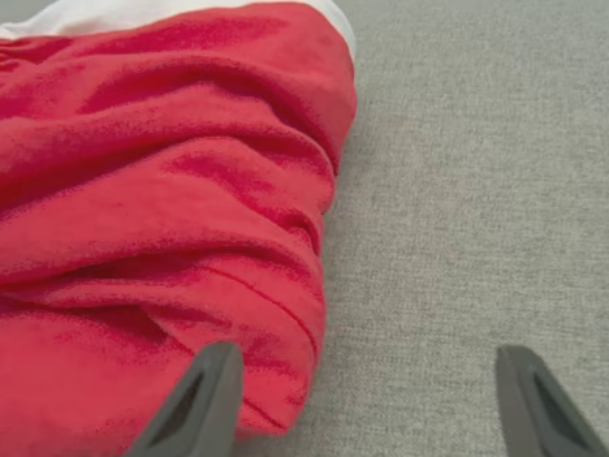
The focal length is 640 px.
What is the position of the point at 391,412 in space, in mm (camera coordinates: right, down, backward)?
(21, 45, -152)

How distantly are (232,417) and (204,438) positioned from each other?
11 millimetres

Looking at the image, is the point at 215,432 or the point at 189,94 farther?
the point at 189,94

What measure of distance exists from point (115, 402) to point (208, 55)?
0.313 feet

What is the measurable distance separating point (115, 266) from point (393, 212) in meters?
0.088

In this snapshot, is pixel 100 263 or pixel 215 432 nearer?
pixel 215 432

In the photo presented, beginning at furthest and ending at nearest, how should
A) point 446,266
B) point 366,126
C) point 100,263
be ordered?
point 366,126 → point 446,266 → point 100,263

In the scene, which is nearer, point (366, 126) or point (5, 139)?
point (5, 139)

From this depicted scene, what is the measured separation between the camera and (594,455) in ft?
0.256

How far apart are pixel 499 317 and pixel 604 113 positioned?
0.109 m

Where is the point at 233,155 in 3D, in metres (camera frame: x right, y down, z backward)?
(-0.018, -0.018, -0.169)

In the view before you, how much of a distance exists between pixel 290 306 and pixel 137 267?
0.041 metres

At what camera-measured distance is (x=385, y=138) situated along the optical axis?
0.238 metres

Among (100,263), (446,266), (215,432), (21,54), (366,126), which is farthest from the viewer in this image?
(366,126)

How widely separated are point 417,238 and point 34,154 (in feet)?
0.351

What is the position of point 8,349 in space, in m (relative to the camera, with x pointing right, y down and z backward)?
(-0.072, 0.030, -0.160)

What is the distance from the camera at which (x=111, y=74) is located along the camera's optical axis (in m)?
0.184

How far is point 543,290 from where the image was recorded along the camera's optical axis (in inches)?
6.80

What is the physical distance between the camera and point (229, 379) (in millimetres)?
96

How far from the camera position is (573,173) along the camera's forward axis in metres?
0.209

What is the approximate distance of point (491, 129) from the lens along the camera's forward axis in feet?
0.770

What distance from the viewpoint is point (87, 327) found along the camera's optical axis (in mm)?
163

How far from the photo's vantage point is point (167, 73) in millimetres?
184
